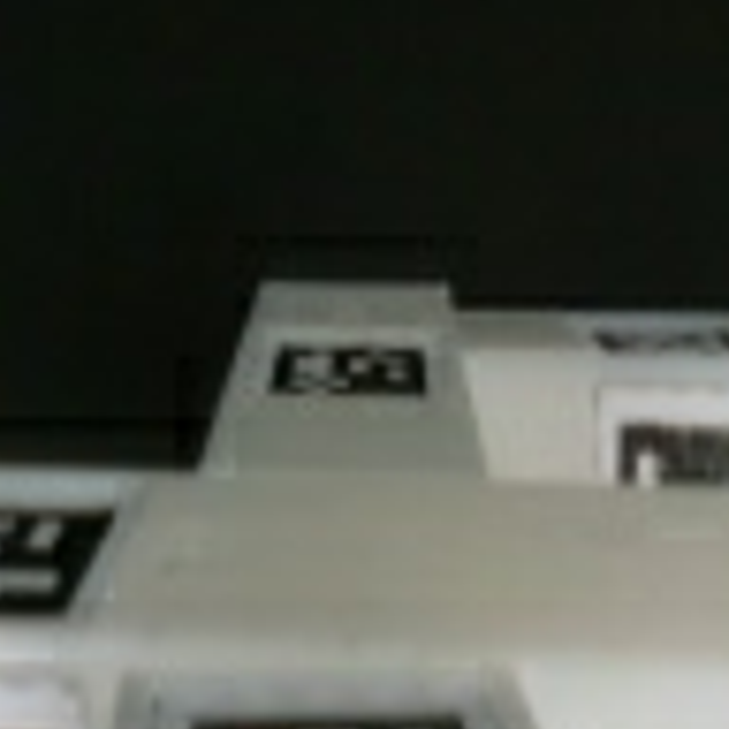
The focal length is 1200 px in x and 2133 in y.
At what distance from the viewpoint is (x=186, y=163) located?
191mm

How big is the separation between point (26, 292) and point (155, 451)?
0.085 feet

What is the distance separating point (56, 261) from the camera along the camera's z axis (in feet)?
0.632

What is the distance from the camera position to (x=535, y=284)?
7.58 inches

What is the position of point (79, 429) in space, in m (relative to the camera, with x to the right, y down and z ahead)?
(-0.047, 0.006, 0.196)

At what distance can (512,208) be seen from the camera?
19.1 centimetres

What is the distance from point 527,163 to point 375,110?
0.079 ft

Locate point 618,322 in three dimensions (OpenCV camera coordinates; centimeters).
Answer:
(3.9, -0.4, 19.0)

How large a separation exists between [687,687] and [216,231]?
10.8cm

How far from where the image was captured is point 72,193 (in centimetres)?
19.1

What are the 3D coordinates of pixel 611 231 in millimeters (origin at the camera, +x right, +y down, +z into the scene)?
(38, -12, 191)

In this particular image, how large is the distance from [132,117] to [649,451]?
0.278 ft

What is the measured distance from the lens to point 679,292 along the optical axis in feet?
0.631

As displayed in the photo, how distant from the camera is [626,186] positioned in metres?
0.190

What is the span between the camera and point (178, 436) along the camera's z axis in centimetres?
19.6

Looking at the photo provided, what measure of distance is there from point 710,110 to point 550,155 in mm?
24

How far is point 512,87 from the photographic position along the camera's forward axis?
189mm
